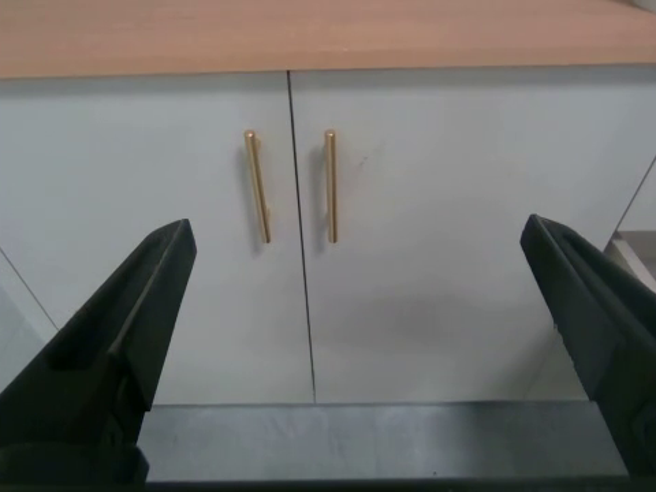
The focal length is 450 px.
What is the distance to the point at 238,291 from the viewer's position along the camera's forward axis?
0.620 m

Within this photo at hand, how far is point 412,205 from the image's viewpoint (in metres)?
0.521

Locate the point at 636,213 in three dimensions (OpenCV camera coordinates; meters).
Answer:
(0.380, -0.040, 0.541)

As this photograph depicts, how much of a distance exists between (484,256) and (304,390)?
0.423m

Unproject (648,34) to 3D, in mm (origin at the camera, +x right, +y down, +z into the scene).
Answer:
(330, -218, 452)

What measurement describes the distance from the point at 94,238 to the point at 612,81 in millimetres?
595

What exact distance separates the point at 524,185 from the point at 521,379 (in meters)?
0.462

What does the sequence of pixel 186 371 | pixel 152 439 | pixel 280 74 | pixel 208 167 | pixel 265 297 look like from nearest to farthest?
pixel 280 74 → pixel 208 167 → pixel 265 297 → pixel 186 371 → pixel 152 439

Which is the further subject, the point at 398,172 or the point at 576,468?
the point at 576,468

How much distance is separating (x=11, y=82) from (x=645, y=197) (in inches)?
27.20

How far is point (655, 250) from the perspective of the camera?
0.658 m

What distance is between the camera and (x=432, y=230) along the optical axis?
0.548m

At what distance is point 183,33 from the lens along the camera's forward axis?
45.2cm

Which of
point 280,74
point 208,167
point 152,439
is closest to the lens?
point 280,74

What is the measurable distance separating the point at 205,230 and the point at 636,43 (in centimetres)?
49.0

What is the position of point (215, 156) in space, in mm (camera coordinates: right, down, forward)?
(-119, -94, 467)

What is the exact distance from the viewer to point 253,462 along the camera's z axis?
876 mm

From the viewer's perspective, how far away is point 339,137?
455 millimetres

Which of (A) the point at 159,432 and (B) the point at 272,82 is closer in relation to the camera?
(B) the point at 272,82

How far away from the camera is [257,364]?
748mm

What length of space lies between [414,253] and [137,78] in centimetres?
37.2

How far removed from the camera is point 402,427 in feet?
3.037
